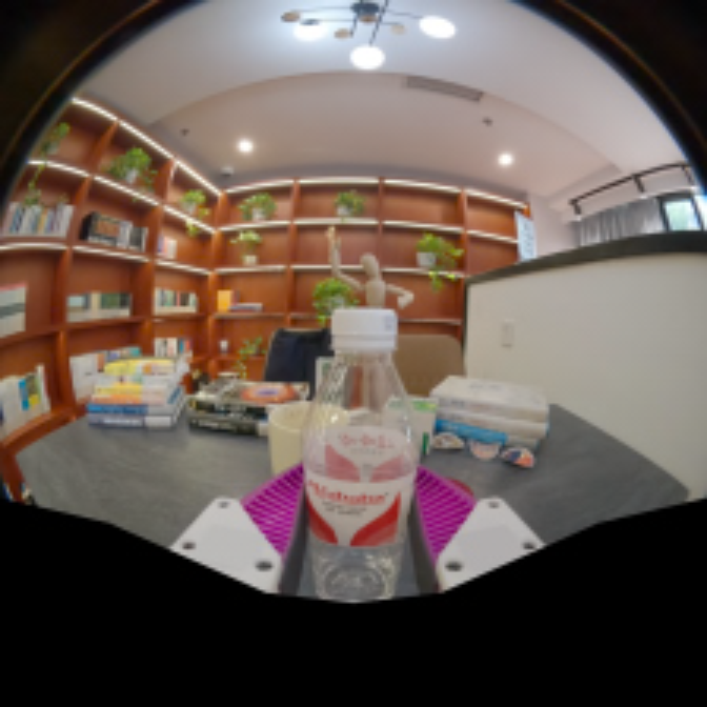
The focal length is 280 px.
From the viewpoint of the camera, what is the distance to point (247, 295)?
8.233ft

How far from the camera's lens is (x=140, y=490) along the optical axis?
23.6cm

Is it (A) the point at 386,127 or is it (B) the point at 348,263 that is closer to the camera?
(A) the point at 386,127

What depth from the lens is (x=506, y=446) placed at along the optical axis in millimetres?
421

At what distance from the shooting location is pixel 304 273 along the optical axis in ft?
8.11

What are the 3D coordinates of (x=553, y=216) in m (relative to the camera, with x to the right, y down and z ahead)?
(2.119, -1.447, 2.055)

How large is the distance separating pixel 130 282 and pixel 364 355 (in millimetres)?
2196

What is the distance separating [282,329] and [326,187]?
1.89 meters

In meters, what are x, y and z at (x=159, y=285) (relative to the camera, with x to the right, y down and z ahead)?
(-1.607, -0.551, 1.804)

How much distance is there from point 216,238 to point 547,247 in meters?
3.27

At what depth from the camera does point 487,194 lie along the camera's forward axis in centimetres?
215.8

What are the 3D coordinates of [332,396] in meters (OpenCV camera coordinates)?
(-0.009, 0.019, 0.121)

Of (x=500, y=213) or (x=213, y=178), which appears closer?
(x=213, y=178)

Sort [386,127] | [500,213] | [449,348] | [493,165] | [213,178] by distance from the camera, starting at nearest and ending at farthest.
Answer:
[449,348] < [386,127] < [493,165] < [213,178] < [500,213]

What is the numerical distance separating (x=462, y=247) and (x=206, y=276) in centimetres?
249.3

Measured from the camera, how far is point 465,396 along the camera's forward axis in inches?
18.92

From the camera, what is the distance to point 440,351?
1.14 meters

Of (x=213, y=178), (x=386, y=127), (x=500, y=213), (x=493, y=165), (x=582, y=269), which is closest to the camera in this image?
(x=582, y=269)

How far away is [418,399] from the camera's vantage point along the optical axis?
0.48m

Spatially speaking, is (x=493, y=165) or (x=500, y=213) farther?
(x=500, y=213)

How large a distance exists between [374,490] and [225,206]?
297.8 centimetres

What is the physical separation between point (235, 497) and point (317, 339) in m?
0.90

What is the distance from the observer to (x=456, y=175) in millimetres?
2132
